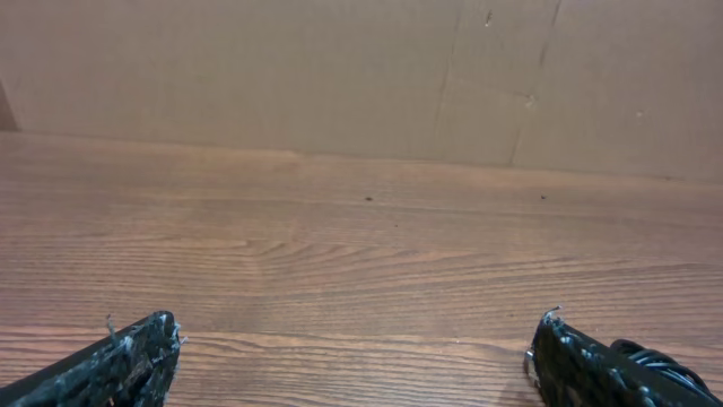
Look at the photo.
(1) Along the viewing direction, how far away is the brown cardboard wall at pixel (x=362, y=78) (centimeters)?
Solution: 56.2 cm
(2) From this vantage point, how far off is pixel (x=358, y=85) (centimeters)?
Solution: 56.7 cm
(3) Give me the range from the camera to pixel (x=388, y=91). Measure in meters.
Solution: 0.573 m
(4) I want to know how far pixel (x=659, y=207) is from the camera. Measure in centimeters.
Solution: 55.6 cm
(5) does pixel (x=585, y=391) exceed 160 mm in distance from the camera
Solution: no
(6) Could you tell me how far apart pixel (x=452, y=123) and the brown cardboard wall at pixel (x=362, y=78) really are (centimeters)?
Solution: 16.5 cm
